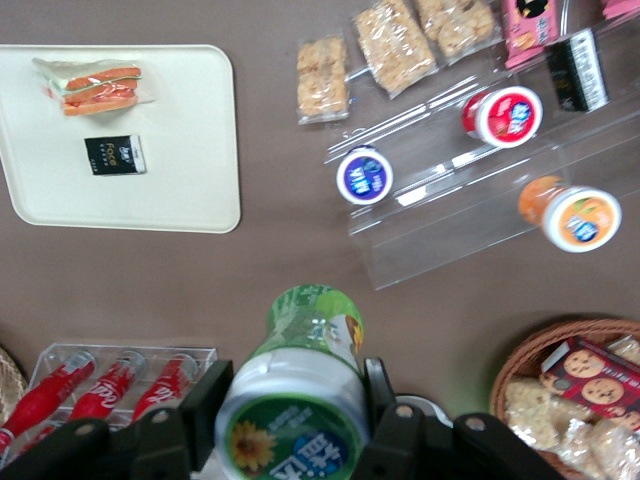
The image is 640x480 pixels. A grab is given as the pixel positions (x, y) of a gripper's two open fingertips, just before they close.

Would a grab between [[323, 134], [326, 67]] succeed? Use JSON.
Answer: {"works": false, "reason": "slips"}

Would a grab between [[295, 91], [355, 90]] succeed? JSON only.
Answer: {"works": true}

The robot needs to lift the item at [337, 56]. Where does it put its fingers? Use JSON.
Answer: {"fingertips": [[292, 82], [356, 77]]}

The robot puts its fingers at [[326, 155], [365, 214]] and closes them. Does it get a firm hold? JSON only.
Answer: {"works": true}

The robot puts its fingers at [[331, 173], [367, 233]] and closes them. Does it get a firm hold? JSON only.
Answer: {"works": false, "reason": "slips"}

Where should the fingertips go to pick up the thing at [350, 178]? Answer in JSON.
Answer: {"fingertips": [[330, 172], [399, 173]]}

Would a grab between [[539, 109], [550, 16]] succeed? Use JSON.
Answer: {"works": false, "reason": "slips"}

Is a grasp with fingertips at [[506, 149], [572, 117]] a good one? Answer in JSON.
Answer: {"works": false, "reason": "finger_hits_object"}

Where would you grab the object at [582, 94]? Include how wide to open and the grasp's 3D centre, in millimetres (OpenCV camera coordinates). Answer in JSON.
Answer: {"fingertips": [[538, 82], [604, 60]], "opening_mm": 64, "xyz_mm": [252, -173, 391]}

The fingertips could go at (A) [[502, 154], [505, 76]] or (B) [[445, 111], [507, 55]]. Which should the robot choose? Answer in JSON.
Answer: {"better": "A", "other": "slips"}

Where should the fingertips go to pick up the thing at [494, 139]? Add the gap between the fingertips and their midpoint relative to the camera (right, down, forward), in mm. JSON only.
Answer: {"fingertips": [[492, 155], [506, 77]], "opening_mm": 75, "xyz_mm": [177, -124, 386]}

